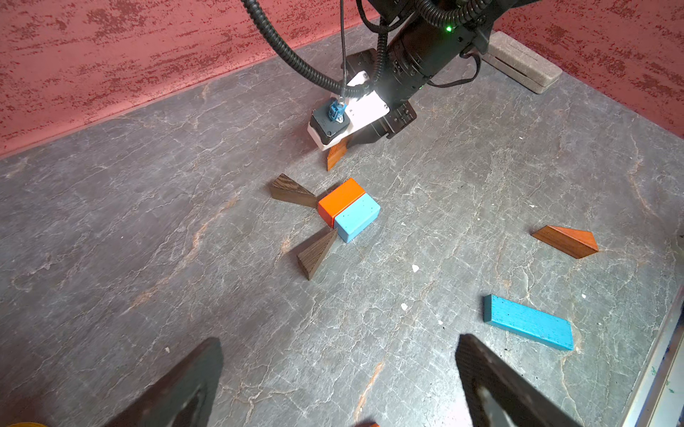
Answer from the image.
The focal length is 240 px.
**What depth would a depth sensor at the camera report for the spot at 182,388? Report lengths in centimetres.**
Approximately 7.2 cm

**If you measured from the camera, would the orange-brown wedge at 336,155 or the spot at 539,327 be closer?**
The spot at 539,327

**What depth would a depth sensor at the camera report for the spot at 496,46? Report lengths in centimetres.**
Approximately 51.3 cm

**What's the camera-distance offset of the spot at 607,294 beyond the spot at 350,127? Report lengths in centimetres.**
Approximately 4.9 cm

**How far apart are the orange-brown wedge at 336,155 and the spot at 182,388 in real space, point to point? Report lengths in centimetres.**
Approximately 32.4 cm

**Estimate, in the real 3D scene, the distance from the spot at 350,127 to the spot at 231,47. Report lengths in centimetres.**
Approximately 36.8 cm

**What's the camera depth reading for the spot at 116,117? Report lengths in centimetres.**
Approximately 39.2 cm

